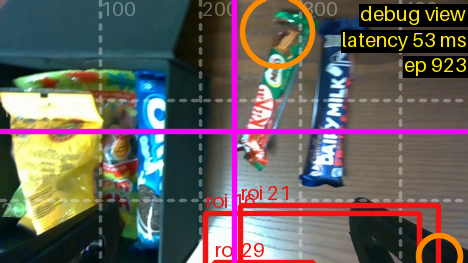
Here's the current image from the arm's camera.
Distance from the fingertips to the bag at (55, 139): 8 in.
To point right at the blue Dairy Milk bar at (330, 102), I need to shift 3 in to the right and 0 in up.
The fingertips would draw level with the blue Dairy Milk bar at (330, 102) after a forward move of 5 in.
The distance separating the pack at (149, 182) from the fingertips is 6 in.
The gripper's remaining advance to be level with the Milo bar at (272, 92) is 5 in.
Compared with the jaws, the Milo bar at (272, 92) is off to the right.
